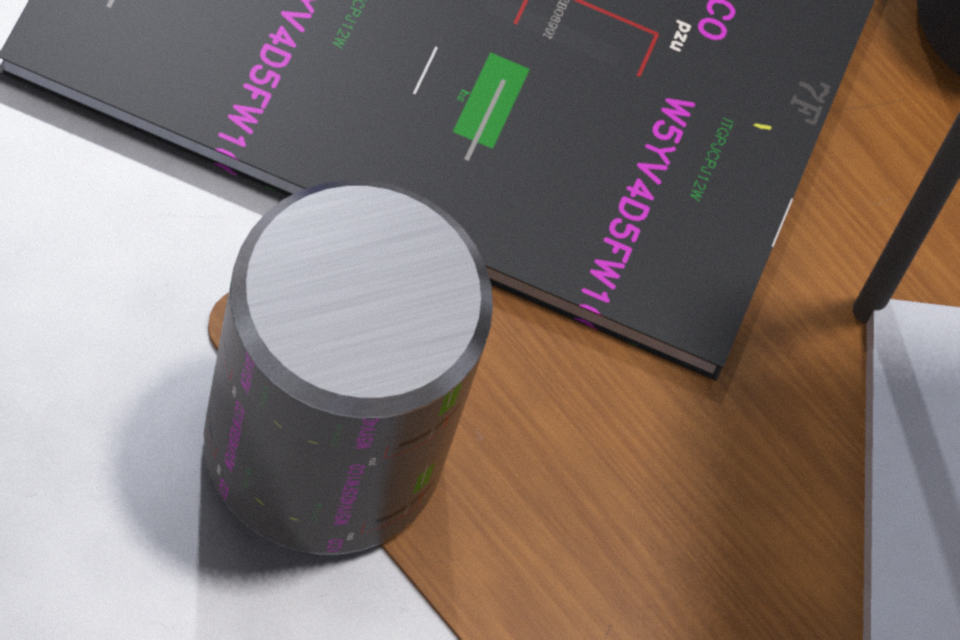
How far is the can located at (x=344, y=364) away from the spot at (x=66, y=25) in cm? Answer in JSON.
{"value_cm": 20.5}
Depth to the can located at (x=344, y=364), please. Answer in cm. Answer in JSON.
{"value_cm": 95.9}
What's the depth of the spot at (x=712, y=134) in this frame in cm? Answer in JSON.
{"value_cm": 112.4}
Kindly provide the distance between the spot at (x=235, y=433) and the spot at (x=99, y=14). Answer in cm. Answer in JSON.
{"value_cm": 17.4}
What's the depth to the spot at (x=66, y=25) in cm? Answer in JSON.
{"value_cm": 110.6}
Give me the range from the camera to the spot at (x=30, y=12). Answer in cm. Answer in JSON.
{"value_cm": 110.6}
